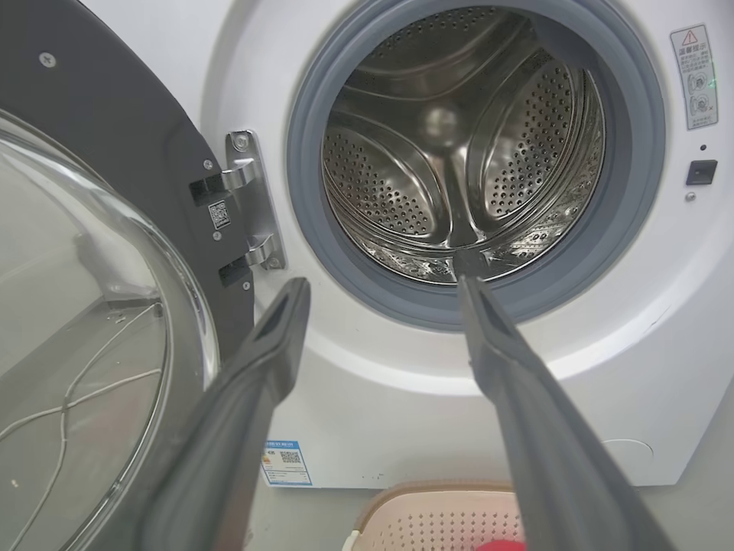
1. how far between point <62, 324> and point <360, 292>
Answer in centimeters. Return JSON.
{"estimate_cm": 25.4}
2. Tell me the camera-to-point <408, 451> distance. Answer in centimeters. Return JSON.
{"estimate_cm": 52.2}
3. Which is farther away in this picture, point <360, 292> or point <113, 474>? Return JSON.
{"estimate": "point <360, 292>"}
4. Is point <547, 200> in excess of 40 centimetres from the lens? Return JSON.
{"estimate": true}
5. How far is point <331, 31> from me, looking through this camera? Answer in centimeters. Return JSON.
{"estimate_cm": 30.0}
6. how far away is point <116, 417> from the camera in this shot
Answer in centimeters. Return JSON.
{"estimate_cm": 28.4}
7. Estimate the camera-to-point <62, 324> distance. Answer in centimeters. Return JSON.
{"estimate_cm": 24.5}
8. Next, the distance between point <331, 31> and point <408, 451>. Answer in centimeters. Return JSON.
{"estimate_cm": 50.0}
